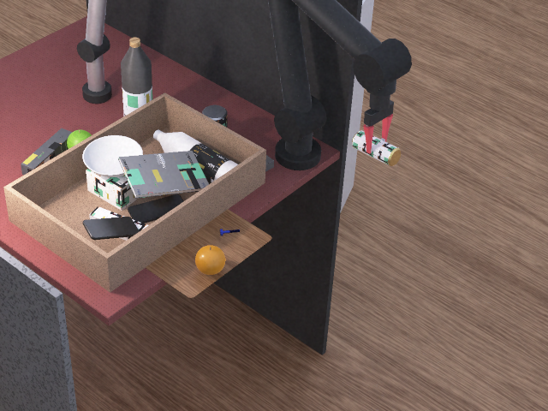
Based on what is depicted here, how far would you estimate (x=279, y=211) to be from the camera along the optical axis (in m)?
3.611

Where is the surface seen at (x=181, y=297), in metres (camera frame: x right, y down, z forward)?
(-0.343, 0.339, 4.038)

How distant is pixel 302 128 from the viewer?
3088mm

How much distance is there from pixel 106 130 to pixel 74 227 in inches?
12.24

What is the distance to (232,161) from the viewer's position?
3.077 metres

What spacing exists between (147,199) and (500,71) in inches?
106.23

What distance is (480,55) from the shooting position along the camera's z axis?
5.358 meters

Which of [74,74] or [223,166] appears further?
[74,74]

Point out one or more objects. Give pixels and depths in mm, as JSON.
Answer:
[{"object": "book", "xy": [163, 174], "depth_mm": 2967}, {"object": "bowl", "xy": [109, 154], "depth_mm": 3068}]

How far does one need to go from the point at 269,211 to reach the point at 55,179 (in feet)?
2.826

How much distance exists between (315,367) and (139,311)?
2.234 ft

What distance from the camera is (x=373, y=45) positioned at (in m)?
2.791

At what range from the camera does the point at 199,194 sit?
2904 millimetres

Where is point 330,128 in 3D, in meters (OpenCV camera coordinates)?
(0.168, -0.229, 3.241)

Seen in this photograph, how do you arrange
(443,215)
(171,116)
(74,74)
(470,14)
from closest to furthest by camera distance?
(171,116), (74,74), (443,215), (470,14)

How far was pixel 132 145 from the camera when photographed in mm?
3061

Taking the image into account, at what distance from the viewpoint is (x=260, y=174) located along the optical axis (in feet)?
10.164

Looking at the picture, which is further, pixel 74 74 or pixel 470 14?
pixel 470 14
